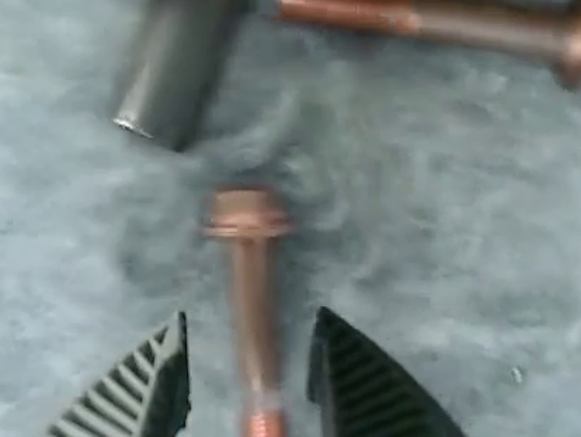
What's the depth of the spot at (x=256, y=152) in this frame?
Options: 13.2 centimeters | 6.7 centimeters
Answer: 13.2 centimeters
Guess how far the dark sleeve near (x=178, y=51) is from the lens.
Options: 11.9 centimeters | 21.8 centimeters
Answer: 11.9 centimeters
Taking 6.5 centimeters as the threshold, is the short copper bolt near (x=256, y=347) beyond it from the camera?
Options: Yes | No
Answer: Yes
